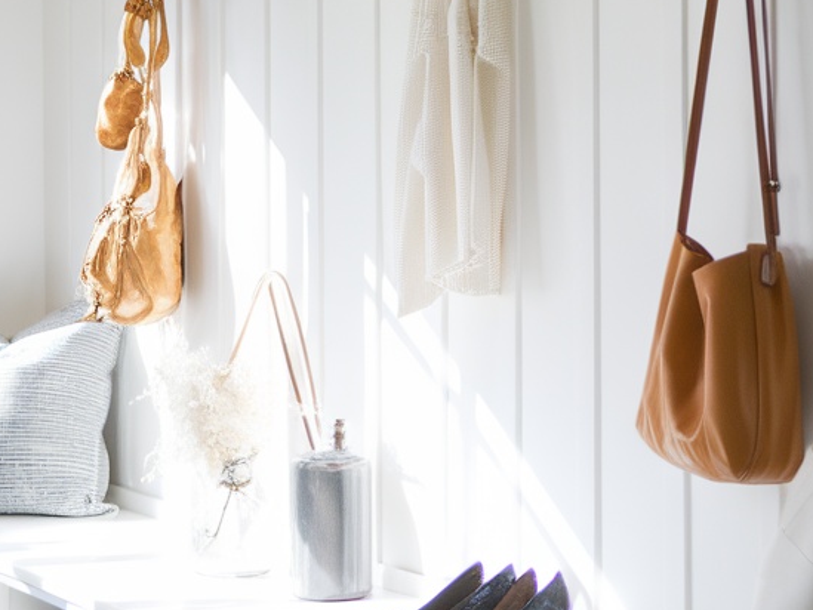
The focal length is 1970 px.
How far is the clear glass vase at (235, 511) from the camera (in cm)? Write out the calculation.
Edge pixels: (228, 462), (246, 577)
Real span ≈ 21.9 cm
Span in the image = √((246 - 228)² + (577 - 462)²) = 116 px
Distance from the camera = focal length · real span / span in the image = 1970 · 21.9 / 116 = 371.9 cm
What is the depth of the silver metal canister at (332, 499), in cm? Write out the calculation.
Edge pixels: (336, 419), (335, 602)
Real span ≈ 32.0 cm
Span in the image = √((336 - 335)² + (602 - 419)²) = 183 px
Distance from the camera = focal length · real span / span in the image = 1970 · 32.0 / 183 = 344.5 cm
